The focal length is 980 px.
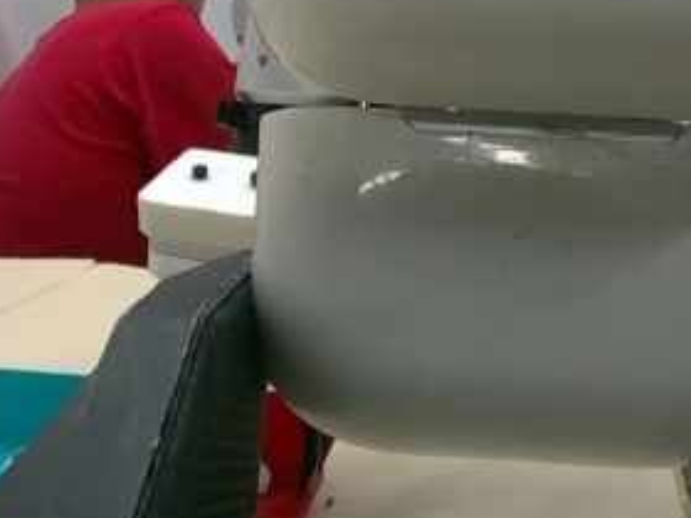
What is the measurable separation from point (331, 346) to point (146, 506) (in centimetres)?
2.9

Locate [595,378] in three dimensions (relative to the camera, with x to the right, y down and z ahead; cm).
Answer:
(2.2, 1.0, 8.5)

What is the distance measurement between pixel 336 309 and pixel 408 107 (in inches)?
0.75

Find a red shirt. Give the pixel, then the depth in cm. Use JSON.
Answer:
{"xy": [107, 114], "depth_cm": 103.1}

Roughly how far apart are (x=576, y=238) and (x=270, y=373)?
3.1 cm

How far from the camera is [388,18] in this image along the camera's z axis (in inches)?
3.10

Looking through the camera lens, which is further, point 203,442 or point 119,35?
point 119,35

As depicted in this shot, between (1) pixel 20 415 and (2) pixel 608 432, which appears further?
(1) pixel 20 415

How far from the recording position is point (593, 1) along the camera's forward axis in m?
0.076

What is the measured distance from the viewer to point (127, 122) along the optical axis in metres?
1.036

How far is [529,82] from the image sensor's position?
0.080m

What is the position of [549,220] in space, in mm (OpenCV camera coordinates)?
(18, -3, 83)

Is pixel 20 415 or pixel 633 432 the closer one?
pixel 633 432

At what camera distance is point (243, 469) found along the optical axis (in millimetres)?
85

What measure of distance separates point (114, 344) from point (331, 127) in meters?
0.026

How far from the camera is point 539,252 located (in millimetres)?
84

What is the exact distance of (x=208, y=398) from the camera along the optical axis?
7.6 cm

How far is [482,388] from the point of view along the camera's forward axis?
0.284ft
